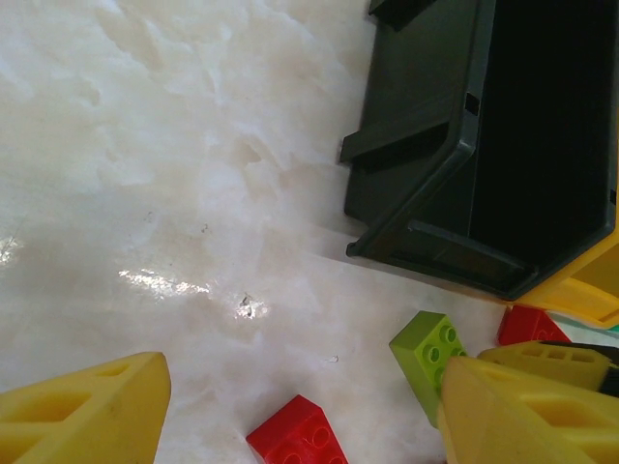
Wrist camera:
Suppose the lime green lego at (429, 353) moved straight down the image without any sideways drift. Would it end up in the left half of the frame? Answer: no
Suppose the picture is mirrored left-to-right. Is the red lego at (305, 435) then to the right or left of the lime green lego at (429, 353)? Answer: right
